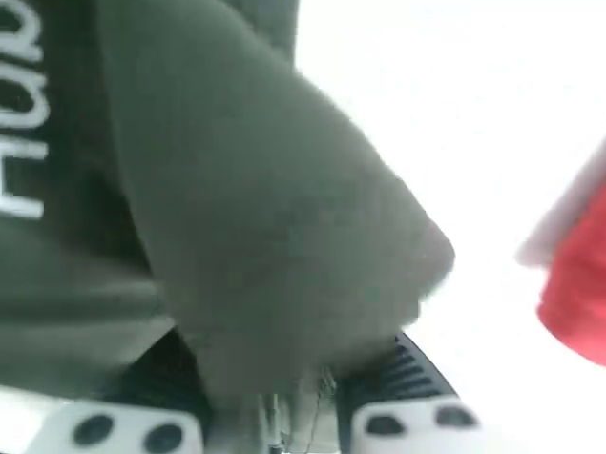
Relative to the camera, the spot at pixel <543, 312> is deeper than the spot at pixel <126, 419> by 4.7 cm.
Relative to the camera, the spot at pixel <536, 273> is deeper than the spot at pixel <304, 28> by 4.0 cm.
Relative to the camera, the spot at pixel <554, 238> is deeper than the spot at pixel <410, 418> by 3.6 cm.
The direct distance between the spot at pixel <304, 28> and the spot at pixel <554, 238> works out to 8.2 cm.
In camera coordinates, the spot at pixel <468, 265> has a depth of 12.2 cm.
